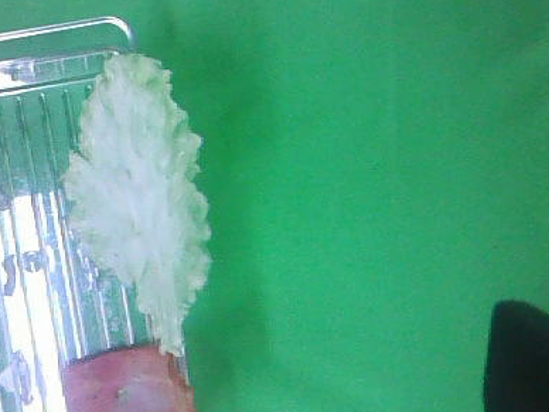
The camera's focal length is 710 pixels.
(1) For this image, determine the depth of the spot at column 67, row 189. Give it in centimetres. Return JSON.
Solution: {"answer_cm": 31.3}
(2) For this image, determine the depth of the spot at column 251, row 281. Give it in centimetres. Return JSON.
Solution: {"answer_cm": 32.7}
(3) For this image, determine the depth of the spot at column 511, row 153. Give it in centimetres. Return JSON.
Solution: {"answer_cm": 32.9}
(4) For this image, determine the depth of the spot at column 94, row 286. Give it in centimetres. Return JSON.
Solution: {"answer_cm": 32.1}
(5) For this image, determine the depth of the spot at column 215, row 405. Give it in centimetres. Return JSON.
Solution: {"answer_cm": 33.2}
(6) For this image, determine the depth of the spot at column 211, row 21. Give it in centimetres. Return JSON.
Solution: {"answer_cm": 31.4}
